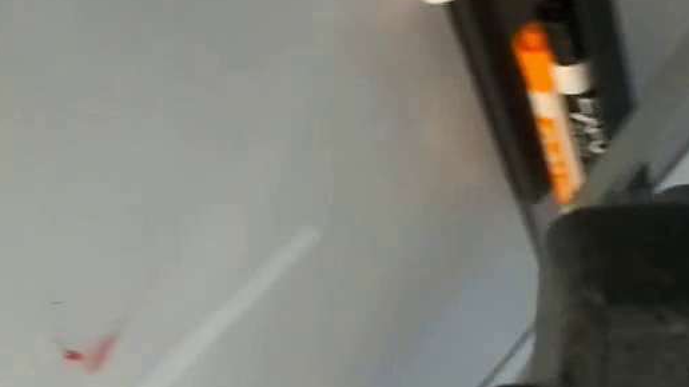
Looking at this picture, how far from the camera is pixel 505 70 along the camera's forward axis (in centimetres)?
44.7

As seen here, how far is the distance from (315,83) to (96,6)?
0.09 metres

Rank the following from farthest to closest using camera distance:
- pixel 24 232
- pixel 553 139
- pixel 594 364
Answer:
pixel 553 139
pixel 24 232
pixel 594 364

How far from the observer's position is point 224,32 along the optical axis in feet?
1.20

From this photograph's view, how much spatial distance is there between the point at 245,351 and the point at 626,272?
304mm

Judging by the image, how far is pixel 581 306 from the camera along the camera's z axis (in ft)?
0.44

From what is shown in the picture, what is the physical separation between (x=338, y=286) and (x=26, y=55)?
0.17m

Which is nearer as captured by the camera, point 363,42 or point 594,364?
point 594,364

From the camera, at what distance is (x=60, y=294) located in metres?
0.36

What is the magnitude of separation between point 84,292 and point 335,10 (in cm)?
14.0

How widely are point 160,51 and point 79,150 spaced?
43mm

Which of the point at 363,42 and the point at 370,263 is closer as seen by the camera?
the point at 363,42

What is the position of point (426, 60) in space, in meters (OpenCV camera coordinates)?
(0.036, -0.057, 0.432)

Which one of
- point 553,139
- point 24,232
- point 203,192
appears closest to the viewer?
point 24,232

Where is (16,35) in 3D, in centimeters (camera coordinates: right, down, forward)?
(-9.6, -4.6, 32.1)

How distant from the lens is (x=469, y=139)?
0.47 meters

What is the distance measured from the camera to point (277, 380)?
1.445ft

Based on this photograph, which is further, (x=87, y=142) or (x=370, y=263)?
(x=370, y=263)

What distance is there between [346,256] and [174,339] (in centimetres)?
8.6

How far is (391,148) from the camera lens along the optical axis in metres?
0.44

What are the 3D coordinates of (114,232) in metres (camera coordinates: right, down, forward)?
(-0.079, 0.015, 0.364)

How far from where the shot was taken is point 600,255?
0.14 meters

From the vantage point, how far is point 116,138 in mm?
352
